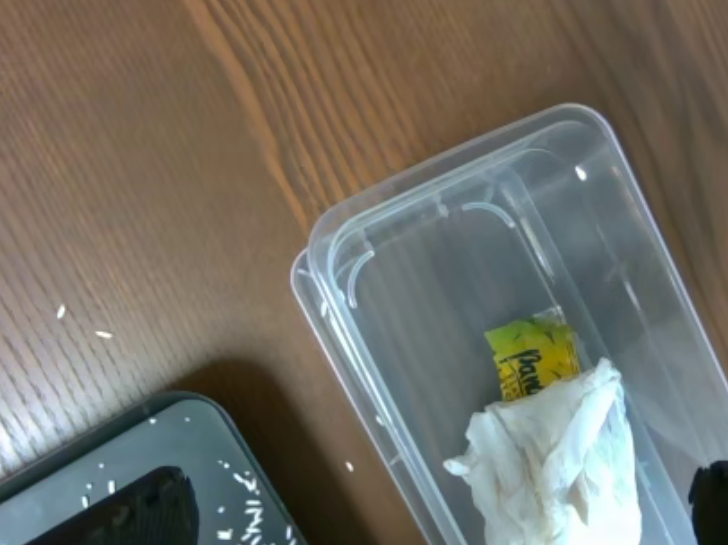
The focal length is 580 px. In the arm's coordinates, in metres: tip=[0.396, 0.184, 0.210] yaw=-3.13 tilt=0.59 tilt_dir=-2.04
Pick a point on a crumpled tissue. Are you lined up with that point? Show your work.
Crumpled tissue: pixel (562, 477)
Going straight down, the gripper lands at: (309, 376)
Offset right in the picture ≈ 0.124 m
Offset up in the picture ≈ -0.050 m
Picture right, in the arm's axes = (cos(yaw), sin(yaw)) = (cos(-3.13), sin(-3.13)) = (-1.000, -0.012)
Picture up, in the arm's axes = (-sin(yaw), cos(yaw)) = (0.012, -1.000)
Move = offset right * picture right + offset up * picture up = 0.124 * (-1.000, -0.012) + (-0.050) * (0.012, -1.000) = (-0.125, 0.049) m
Target = tip + move = (0.396, 0.184) + (-0.125, 0.049) = (0.271, 0.233) m
Distance to move = sqrt((-0.125)^2 + 0.049^2) = 0.134 m
Lined up (within 0.02 m)? 0.134 >= 0.02, so no
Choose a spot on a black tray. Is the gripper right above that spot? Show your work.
Black tray: pixel (60, 490)
Going straight down, the gripper lands at: (309, 376)
Offset right in the picture ≈ -0.114 m
Offset up in the picture ≈ -0.052 m
Picture right, in the arm's axes = (cos(yaw), sin(yaw)) = (cos(-3.13), sin(-3.13)) = (-1.000, -0.012)
Picture up, in the arm's axes = (-sin(yaw), cos(yaw)) = (0.012, -1.000)
Move = offset right * picture right + offset up * picture up = -0.114 * (-1.000, -0.012) + (-0.052) * (0.012, -1.000) = (0.113, 0.053) m
Target = tip + move = (0.396, 0.184) + (0.113, 0.053) = (0.509, 0.237) m
Distance to move = sqrt(0.113^2 + 0.053^2) = 0.125 m
Lined up (within 0.02 m)? 0.125 >= 0.02, so no
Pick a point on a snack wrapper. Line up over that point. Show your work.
Snack wrapper: pixel (529, 359)
Going straight down, the gripper lands at: (309, 376)
Offset right in the picture ≈ 0.113 m
Offset up in the picture ≈ 0.010 m
Picture right, in the arm's axes = (cos(yaw), sin(yaw)) = (cos(-3.13), sin(-3.13)) = (-1.000, -0.012)
Picture up, in the arm's axes = (-sin(yaw), cos(yaw)) = (0.012, -1.000)
Move = offset right * picture right + offset up * picture up = 0.113 * (-1.000, -0.012) + 0.010 * (0.012, -1.000) = (-0.113, -0.011) m
Target = tip + move = (0.396, 0.184) + (-0.113, -0.011) = (0.283, 0.173) m
Distance to move = sqrt((-0.113)^2 + (-0.011)^2) = 0.114 m
Lined up already (within 0.02 m)? 0.114 >= 0.02, so no
